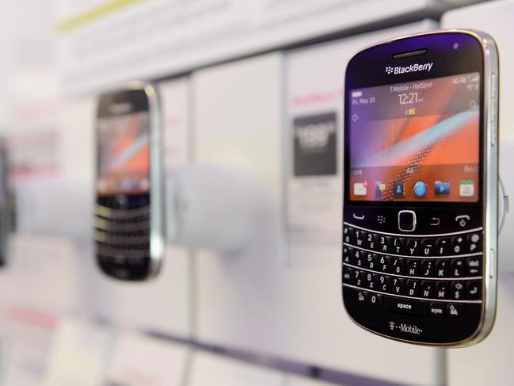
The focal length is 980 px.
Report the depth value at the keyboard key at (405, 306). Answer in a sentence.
From where the picture was taken, the keyboard key at (405, 306) is about 366 millimeters away.
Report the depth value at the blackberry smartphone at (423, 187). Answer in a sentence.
From where the picture was taken, the blackberry smartphone at (423, 187) is about 371 millimeters away.
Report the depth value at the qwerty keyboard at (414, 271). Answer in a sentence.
From where the picture was taken, the qwerty keyboard at (414, 271) is about 365 millimeters away.
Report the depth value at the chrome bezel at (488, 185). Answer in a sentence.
From where the picture was taken, the chrome bezel at (488, 185) is about 349 millimeters away.
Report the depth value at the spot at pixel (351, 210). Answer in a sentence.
From where the picture was taken, the spot at pixel (351, 210) is about 393 millimeters away.
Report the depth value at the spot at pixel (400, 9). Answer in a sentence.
From where the picture was taken, the spot at pixel (400, 9) is about 428 millimeters away.
